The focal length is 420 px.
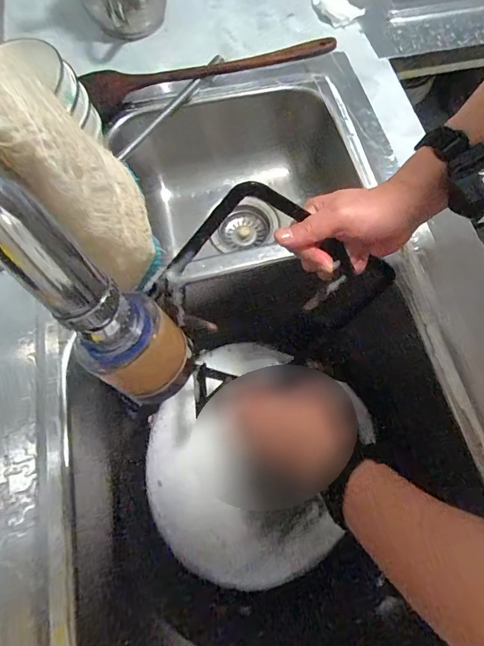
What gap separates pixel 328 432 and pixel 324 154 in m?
0.442

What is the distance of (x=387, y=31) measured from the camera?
58.2cm

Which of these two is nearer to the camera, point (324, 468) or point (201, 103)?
point (324, 468)

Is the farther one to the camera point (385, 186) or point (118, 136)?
point (118, 136)

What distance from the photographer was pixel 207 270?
47.2cm

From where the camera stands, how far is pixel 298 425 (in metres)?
0.436

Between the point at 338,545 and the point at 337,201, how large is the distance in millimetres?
401

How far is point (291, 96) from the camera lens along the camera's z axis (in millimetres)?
560

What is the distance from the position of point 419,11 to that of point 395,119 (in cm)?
24.0

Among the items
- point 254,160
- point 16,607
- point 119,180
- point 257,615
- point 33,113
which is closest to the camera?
point 33,113

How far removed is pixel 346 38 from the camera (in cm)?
57.7

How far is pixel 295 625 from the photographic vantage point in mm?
464

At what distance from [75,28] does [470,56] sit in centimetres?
61.7

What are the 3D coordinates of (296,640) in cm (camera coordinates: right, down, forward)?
(5.8, 30.1, 45.3)

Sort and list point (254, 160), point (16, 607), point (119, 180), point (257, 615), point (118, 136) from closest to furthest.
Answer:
point (119, 180)
point (16, 607)
point (257, 615)
point (118, 136)
point (254, 160)

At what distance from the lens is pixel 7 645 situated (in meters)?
0.395

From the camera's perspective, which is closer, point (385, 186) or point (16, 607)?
point (385, 186)

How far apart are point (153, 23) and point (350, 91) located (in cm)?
31.7

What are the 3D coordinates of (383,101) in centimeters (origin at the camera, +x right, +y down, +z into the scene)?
(20.1, -31.5, 53.0)

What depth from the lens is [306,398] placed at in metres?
0.444

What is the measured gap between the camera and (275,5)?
615mm

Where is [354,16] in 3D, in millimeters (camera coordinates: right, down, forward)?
(178, -487, 578)

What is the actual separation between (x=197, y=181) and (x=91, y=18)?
0.920ft
